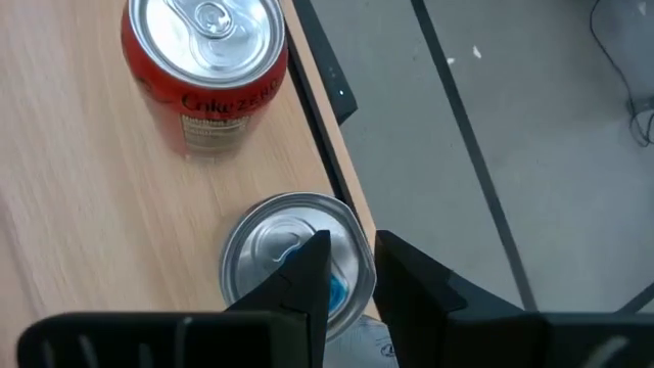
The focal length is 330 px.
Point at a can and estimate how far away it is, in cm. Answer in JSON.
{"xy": [205, 51], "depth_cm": 12.0}
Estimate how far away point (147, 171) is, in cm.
22.1
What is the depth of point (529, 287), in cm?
161.5
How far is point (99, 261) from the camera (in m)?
0.204
